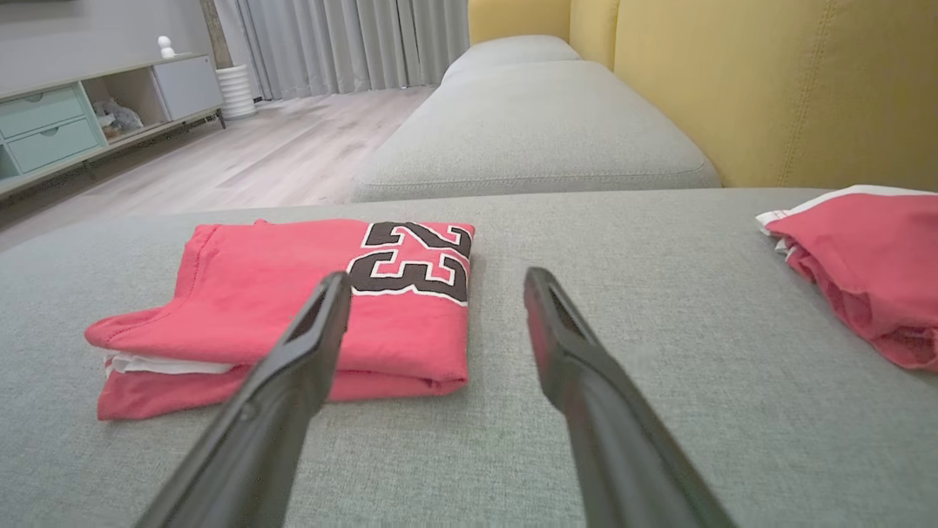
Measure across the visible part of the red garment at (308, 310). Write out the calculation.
True span: about 21.6 cm
Edge pixels: (88, 328), (467, 298)
Apparent span = sqrt((467 - 88)^2 + (328 - 298)^2) = 380 px
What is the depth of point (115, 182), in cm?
208.0
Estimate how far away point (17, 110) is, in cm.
170.9
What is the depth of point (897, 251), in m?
0.227
